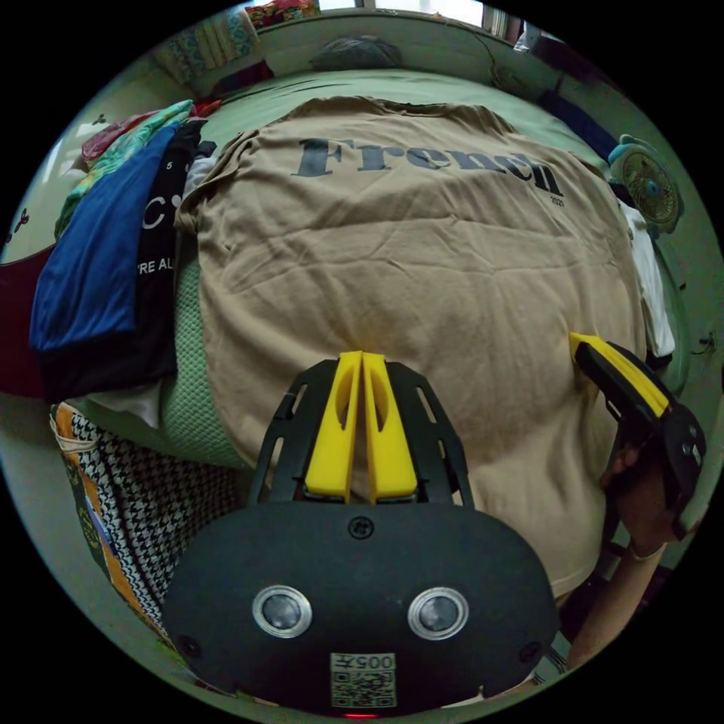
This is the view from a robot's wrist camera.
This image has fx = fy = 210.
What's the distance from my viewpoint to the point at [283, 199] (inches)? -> That's 7.0 in.
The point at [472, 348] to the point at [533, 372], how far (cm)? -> That's roughly 6.8 cm.
